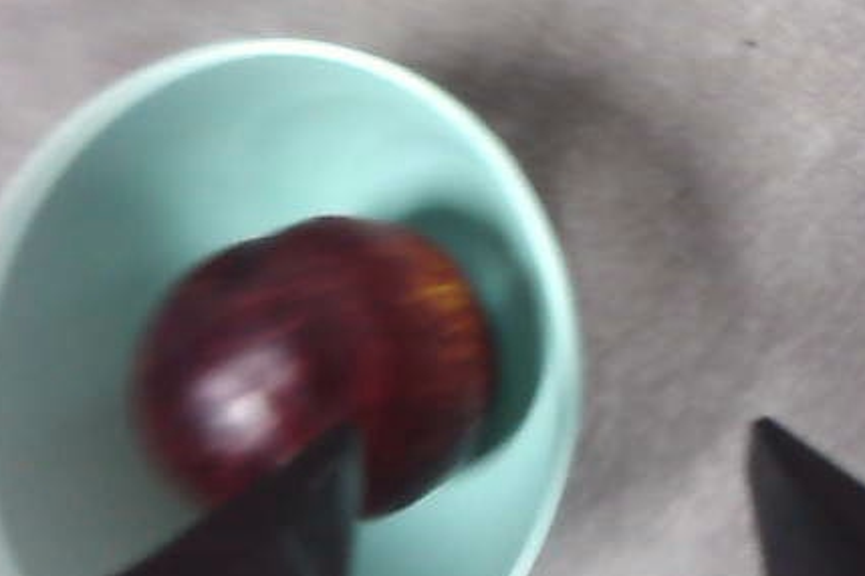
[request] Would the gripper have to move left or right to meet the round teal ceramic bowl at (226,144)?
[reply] left
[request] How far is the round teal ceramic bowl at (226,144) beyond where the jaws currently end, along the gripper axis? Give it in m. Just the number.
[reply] 0.081
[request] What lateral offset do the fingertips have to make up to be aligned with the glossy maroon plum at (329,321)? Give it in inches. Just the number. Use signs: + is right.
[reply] -1.5
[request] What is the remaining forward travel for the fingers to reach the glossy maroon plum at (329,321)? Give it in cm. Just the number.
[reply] 3.3
